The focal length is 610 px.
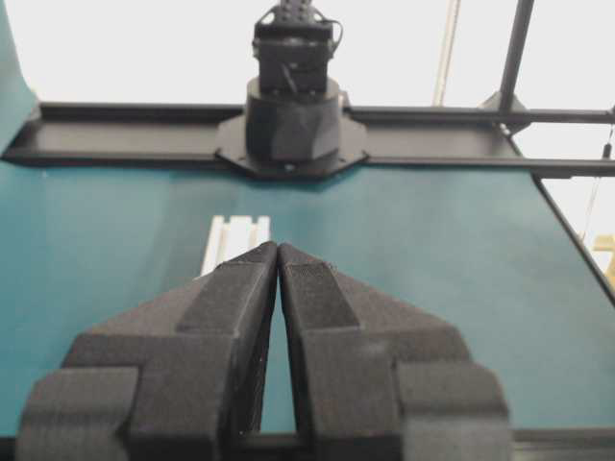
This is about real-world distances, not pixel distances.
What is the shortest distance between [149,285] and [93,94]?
675 millimetres

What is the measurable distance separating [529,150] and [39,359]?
82.3 cm

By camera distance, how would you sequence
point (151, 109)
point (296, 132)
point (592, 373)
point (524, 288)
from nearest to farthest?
point (592, 373), point (524, 288), point (296, 132), point (151, 109)

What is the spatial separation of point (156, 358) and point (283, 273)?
5.3 centimetres

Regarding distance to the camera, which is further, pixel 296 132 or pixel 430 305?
pixel 296 132

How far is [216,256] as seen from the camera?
674mm

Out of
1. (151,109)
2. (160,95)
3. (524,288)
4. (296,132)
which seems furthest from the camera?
(160,95)

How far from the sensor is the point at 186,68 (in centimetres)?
116.9

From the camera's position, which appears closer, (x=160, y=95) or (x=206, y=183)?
(x=206, y=183)

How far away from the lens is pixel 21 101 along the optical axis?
95.3 cm

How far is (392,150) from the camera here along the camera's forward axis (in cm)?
92.1

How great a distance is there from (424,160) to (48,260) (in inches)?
20.57

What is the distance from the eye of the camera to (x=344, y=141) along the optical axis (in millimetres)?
917

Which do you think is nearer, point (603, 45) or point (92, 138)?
point (92, 138)

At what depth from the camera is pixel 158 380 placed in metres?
0.09

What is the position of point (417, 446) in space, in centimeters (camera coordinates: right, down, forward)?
(1.5, 2.8, 7.7)

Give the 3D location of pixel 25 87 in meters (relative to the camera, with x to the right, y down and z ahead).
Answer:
(-0.430, -0.220, 0.967)

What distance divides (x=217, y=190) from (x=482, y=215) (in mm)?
342

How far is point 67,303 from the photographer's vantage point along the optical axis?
61.1 centimetres

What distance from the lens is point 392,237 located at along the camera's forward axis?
720mm

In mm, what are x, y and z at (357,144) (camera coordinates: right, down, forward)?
(91, -121, 908)

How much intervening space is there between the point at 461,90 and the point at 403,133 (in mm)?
342

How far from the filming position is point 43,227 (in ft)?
2.38
